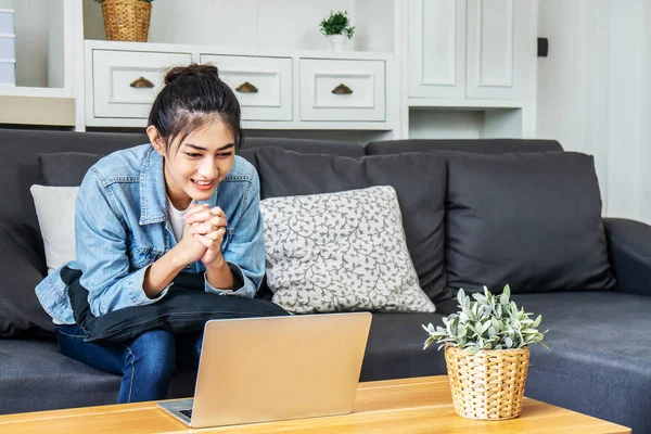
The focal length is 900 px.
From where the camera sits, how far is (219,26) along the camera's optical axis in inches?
142

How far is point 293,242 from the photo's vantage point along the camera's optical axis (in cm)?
225

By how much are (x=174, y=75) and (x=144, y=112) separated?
140cm

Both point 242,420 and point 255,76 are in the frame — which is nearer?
point 242,420

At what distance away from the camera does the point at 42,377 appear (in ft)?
5.59

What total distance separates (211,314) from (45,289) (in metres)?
0.43

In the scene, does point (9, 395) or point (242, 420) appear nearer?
point (242, 420)

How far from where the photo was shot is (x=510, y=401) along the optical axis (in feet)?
4.31

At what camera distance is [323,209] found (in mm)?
2320

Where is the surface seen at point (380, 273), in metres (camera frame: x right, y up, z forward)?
(0.14, -0.15, 2.29)

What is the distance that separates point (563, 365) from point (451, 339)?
2.23 feet

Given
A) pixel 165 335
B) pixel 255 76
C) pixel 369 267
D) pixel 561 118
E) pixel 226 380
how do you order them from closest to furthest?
pixel 226 380 < pixel 165 335 < pixel 369 267 < pixel 255 76 < pixel 561 118

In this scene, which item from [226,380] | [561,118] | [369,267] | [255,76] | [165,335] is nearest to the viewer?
[226,380]

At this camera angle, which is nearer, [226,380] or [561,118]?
[226,380]

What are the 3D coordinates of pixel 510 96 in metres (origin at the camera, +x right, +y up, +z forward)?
(0.75, 0.49, 3.65)

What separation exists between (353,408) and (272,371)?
0.17 m

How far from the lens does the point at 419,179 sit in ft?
8.39

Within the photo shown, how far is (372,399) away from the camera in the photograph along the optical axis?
1438 mm

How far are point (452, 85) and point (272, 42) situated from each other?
751 mm

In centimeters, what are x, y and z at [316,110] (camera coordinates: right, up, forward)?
(-3, 39, 331)

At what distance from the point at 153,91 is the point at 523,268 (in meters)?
1.39

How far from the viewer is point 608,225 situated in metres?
2.78

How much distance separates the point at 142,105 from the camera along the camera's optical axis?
10.1ft
